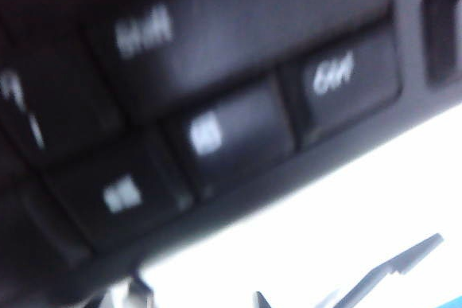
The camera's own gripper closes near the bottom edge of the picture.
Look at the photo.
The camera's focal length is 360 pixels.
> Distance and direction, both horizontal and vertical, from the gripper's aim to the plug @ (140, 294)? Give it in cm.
left 1.0 cm, up 0.0 cm
